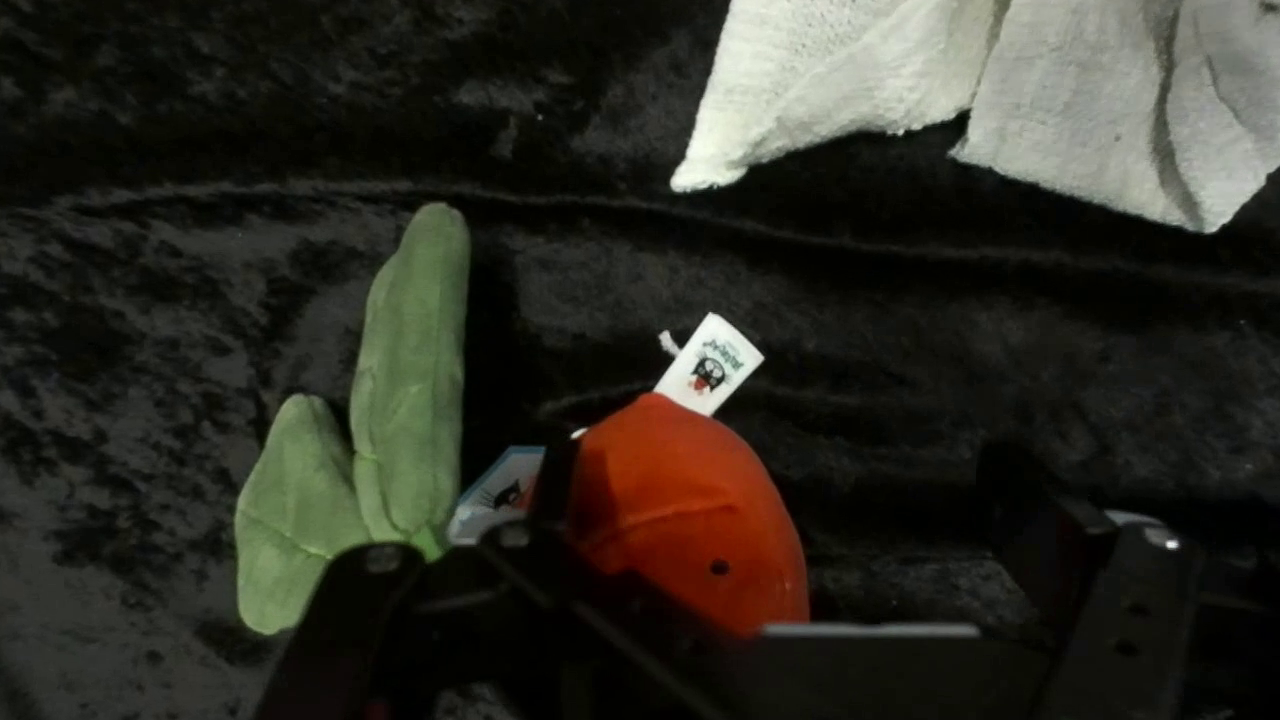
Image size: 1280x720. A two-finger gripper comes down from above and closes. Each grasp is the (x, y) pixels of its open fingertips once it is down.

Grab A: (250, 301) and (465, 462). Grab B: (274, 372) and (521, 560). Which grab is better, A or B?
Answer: B

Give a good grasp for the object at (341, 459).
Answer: [[258, 376], [533, 568]]

